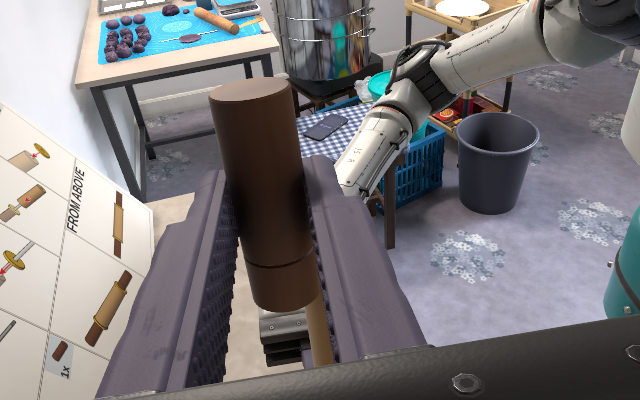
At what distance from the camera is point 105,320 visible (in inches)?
22.06

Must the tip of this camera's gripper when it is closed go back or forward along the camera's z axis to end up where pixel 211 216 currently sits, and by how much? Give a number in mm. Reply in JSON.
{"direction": "back", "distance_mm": 46}

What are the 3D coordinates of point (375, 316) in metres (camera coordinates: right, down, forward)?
(0.011, 0.023, 0.104)

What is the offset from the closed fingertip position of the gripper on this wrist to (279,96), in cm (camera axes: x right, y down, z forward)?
(0.6, -3.0, -3.5)

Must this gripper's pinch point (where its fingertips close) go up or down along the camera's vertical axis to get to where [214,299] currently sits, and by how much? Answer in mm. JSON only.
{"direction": "down", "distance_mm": 28}

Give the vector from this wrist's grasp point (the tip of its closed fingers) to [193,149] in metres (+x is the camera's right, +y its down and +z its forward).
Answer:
(-0.580, -0.236, 2.335)

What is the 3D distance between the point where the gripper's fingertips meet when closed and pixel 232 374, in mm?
425

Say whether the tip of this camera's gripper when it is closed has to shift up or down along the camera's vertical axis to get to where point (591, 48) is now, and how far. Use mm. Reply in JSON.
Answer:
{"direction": "up", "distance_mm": 140}

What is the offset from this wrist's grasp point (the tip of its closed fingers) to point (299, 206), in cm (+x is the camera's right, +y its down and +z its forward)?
(1.2, 0.6, -1.6)

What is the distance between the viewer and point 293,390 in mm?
74

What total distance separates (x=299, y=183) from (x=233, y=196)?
0.078 ft

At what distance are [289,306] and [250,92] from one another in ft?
0.270

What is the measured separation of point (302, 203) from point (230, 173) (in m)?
0.028

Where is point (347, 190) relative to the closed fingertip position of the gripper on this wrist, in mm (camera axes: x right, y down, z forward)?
(50, -7, 388)

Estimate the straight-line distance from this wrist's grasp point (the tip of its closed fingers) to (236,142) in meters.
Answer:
0.037

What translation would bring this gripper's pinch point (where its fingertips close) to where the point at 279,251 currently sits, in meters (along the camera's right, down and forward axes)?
(0.005, 0.022, -0.014)

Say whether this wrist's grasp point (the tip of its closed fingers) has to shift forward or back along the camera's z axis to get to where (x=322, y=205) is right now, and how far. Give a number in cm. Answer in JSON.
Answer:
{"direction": "back", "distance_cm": 5.0}

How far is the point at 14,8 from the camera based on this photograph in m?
1.187

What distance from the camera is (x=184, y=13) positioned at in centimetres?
187.5

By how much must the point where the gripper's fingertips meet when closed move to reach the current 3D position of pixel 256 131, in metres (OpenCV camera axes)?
(-0.001, -0.019, -0.035)
